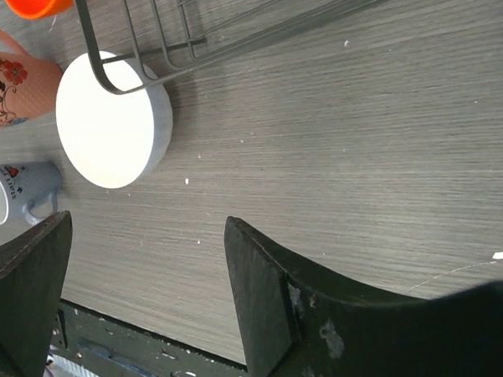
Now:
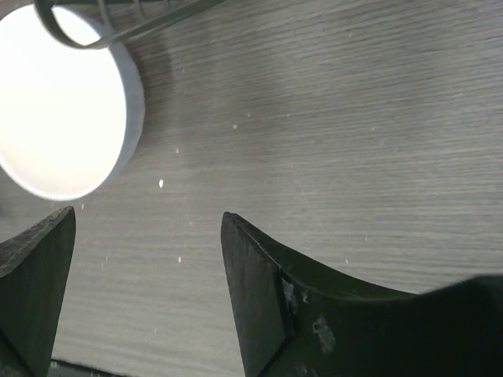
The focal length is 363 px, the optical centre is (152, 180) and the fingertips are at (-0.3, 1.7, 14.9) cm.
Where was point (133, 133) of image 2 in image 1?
[161, 143]
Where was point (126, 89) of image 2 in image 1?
[155, 113]
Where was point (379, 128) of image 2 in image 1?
[348, 150]
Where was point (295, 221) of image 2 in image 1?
[285, 219]
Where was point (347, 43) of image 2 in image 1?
[325, 83]
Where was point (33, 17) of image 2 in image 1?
[91, 71]
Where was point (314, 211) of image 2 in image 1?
[299, 212]
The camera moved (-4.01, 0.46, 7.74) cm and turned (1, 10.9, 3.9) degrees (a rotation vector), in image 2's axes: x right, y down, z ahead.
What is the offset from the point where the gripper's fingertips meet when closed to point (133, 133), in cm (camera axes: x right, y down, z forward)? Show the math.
Same point in image 1: (161, 143)
Lens distortion: small
With the camera's turn undone = (161, 143) rotated by (-1, -10.9, -3.9) degrees = (89, 151)
Parallax in x = 89 - 133 = -44 px
Pixels from centre = 89 - 152 = -63 px
Depth = (focal length * move right - pixels from centre * move ahead) / parallax = (363 * (-4.01) - (-63) * 7.74) / (-44) = (-1455.63 - (-487.62)) / (-44) = -968.01 / (-44) = 22.0 cm
Right of the camera = (x - centre x) * depth / focal length = (133 - 152) * 22.0 / 363 = -1.2 cm
Down from the camera = (y - centre y) * depth / focal length = (133 - 180) * 22.0 / 363 = -2.8 cm
From the fingertips = (right, down, depth) - fingertips = (-1.2, -2.8, 22.0) - (-0.3, 1.7, 14.9) = (-0.9, -4.5, 7.1) cm
Would closing now pinch that exact spot? no
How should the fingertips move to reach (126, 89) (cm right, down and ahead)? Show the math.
Same point in image 1: (155, 113)
Lens distortion: small
With the camera's turn undone = (155, 113) rotated by (-1, -10.9, -3.9) degrees = (81, 121)
Parallax in x = 81 - 126 = -45 px
Pixels from centre = 81 - 152 = -71 px
Depth = (focal length * move right - pixels from centre * move ahead) / parallax = (363 * (-4.01) - (-71) * 7.74) / (-45) = (-1455.63 - (-549.54)) / (-45) = -906.09 / (-45) = 20.1 cm
Right of the camera = (x - centre x) * depth / focal length = (126 - 152) * 20.1 / 363 = -1.4 cm
Down from the camera = (y - centre y) * depth / focal length = (89 - 180) * 20.1 / 363 = -5.0 cm
From the fingertips = (right, down, depth) - fingertips = (-1.4, -5.0, 20.1) - (-0.3, 1.7, 14.9) = (-1.1, -6.7, 5.2) cm
Would closing now pinch that exact spot? no
